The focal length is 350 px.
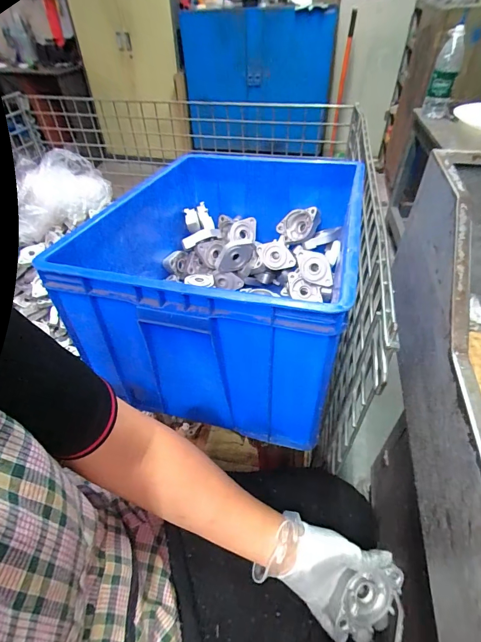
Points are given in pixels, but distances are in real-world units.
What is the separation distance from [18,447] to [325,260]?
0.668 metres

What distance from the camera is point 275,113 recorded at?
108.4cm

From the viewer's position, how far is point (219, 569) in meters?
0.426

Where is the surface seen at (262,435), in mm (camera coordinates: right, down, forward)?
(35, 185, 560)

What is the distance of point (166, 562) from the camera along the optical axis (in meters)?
0.410

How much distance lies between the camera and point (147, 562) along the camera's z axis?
40.2cm

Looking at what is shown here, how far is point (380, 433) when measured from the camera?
121.5 centimetres

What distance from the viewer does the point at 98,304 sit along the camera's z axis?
468mm

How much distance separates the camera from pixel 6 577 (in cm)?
19.4

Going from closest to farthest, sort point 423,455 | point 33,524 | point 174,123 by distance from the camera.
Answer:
point 33,524 < point 423,455 < point 174,123

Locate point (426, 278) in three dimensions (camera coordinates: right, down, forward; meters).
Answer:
(0.249, -0.057, 0.464)

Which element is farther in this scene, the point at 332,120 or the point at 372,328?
the point at 332,120

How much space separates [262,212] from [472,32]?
74.52 inches

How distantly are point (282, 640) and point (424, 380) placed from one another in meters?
0.359

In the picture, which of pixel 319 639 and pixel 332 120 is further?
pixel 332 120

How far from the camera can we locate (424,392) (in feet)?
1.398

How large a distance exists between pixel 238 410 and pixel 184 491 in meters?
0.187

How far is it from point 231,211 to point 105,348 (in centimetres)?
52.2

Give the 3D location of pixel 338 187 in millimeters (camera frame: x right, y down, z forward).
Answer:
(221, -300, 780)

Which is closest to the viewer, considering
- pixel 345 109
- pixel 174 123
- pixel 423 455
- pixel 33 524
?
pixel 33 524

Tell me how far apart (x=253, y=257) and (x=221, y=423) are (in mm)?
415

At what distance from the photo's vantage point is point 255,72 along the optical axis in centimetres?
213.3
